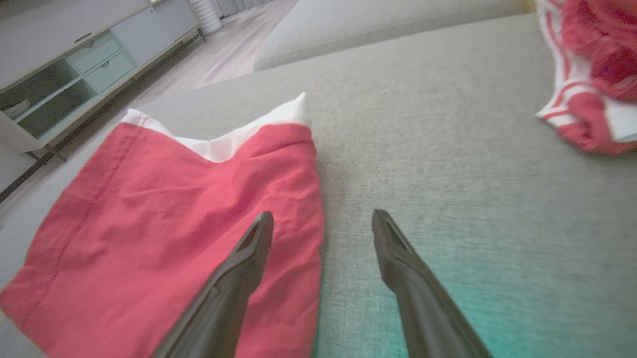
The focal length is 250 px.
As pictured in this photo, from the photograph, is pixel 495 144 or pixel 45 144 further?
pixel 45 144

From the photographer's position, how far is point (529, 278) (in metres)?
0.097

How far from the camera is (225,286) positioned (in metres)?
0.072

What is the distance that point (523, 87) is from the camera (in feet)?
0.520

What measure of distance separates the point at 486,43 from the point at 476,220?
19.1 cm

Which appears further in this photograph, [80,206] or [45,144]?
[45,144]

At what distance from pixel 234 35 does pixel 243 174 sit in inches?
116.26

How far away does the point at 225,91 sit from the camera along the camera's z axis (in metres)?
0.344

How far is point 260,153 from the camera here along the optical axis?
0.134 metres

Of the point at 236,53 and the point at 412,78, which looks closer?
the point at 412,78

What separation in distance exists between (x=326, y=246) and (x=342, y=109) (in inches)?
5.01

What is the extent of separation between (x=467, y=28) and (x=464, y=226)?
9.86 inches

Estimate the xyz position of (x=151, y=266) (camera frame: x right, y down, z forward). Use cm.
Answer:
(-8.8, 3.5, 12.6)

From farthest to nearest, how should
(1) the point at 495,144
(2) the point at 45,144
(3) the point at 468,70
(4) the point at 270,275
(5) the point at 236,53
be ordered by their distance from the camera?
(5) the point at 236,53
(2) the point at 45,144
(3) the point at 468,70
(1) the point at 495,144
(4) the point at 270,275

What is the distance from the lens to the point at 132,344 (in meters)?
0.100

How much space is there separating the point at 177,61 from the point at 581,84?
10.286 ft

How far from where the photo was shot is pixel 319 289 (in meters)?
0.121

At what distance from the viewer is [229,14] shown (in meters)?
3.386

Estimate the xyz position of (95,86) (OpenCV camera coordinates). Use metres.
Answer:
(-1.642, -0.829, 1.729)

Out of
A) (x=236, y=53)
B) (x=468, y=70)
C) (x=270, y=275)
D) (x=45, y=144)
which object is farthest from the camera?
(x=236, y=53)

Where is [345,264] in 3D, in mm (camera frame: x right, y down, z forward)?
(13, 33, 124)

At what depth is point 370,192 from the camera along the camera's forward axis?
0.474ft

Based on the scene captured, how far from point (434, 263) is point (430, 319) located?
0.056 metres
